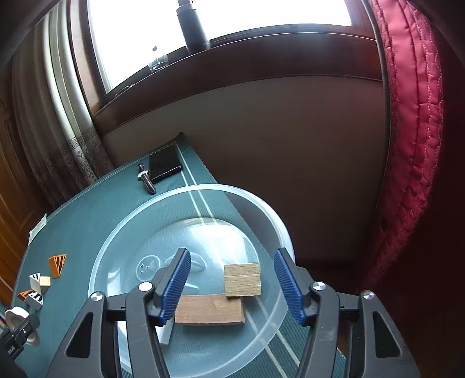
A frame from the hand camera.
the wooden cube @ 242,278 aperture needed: 0.031 metres.
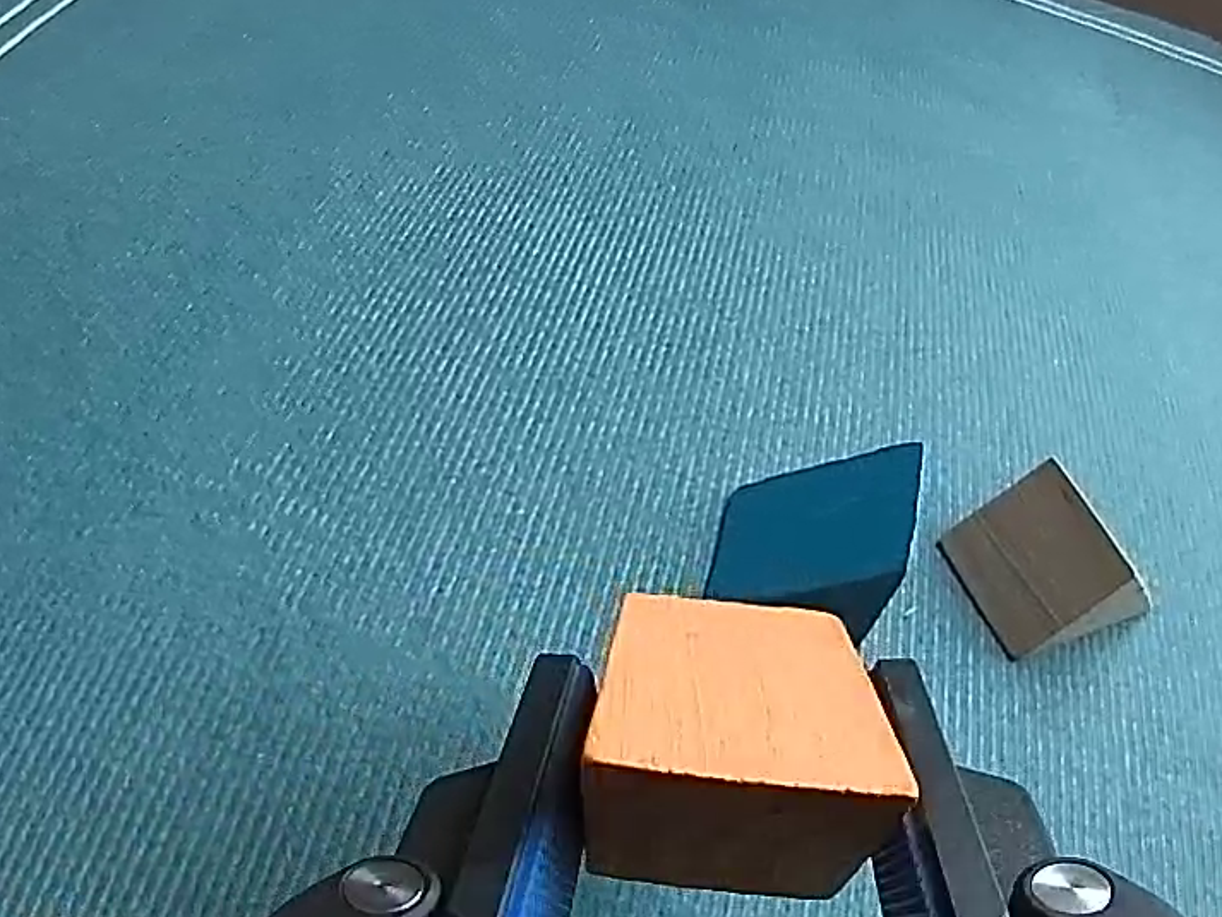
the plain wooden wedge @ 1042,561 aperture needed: 0.028 metres.
